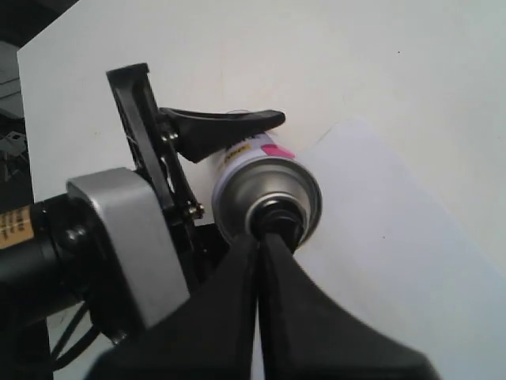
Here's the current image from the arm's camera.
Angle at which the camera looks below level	56°
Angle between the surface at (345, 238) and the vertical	89°
